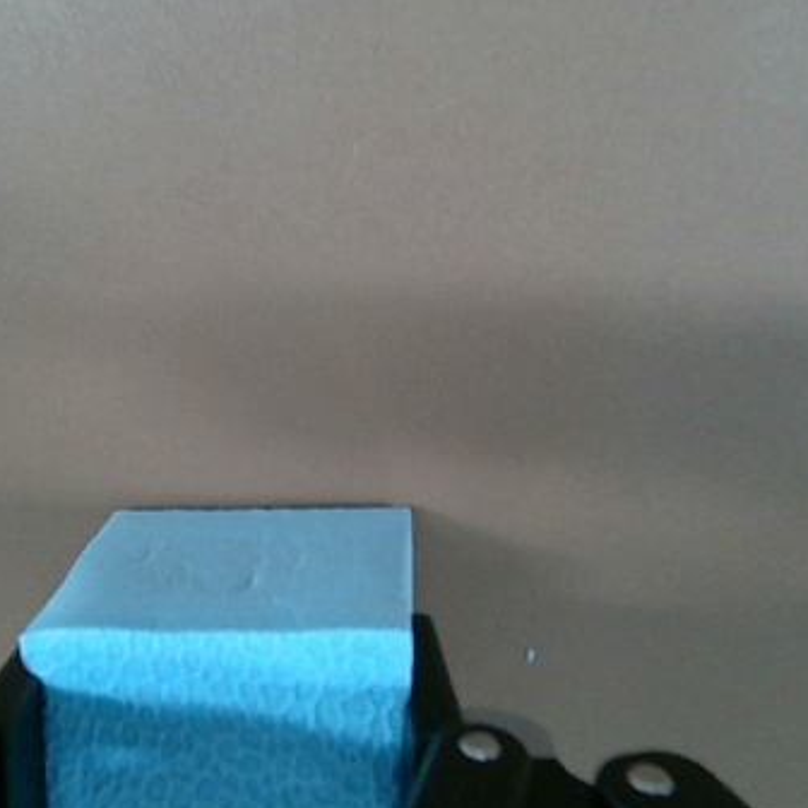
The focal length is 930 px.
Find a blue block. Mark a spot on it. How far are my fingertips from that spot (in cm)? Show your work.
Where the fingertips would meet: pixel (240, 662), depth: about 16.4 cm
Blue block: pixel (224, 655), depth: about 12.7 cm
Ahead = object depth - fingertip depth = 12.7 - 16.4 = -3.7 cm
Right of the fingertips: about 0.0 cm
Down from the fingertips: about -1.4 cm
Straight-line distance = sqrt(ahead^2 + right^2 + down^2) = sqrt((-3.7)^2 + 0.0^2 + (-1.4)^2) = 4.0 cm
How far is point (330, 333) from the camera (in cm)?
17.3
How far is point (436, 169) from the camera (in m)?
0.167
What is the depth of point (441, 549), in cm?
17.9
